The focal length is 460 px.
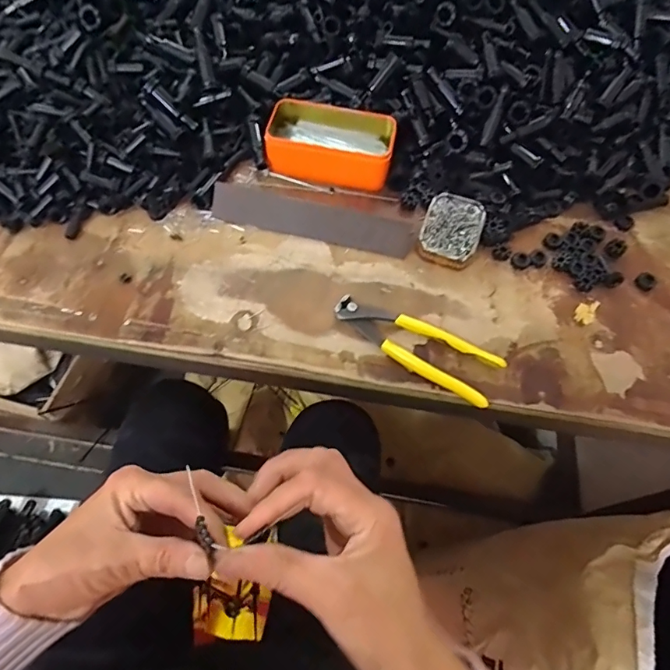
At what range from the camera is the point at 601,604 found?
1.643 ft

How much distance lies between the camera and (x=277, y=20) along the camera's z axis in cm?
58.1

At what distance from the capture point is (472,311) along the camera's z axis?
18.60 inches

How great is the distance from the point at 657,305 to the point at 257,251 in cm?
42.3

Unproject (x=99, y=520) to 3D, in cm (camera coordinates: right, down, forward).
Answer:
(-13.8, 10.9, 27.0)

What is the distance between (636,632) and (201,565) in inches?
18.12

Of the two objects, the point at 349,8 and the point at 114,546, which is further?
the point at 349,8

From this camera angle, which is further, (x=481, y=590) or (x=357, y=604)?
(x=481, y=590)

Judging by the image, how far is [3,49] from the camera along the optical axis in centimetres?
51.3

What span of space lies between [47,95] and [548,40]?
1.888 feet

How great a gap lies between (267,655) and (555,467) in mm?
739

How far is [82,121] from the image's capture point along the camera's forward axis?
48.9 centimetres

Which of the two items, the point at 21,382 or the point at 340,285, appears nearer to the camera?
the point at 340,285

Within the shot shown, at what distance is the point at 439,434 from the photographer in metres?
1.084

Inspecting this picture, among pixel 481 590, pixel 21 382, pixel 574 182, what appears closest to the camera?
pixel 574 182

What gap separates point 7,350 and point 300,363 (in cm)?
75.5

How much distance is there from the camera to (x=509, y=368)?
1.443ft

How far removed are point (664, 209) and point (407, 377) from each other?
0.384 meters

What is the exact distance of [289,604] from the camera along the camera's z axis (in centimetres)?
46.6

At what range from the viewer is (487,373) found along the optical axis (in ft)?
1.432

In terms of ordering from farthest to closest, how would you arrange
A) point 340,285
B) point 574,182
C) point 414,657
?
point 574,182 > point 340,285 > point 414,657

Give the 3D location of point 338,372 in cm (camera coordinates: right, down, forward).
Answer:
(0.3, 3.5, 43.4)

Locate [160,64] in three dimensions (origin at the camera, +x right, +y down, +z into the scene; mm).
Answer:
(-206, -318, 540)
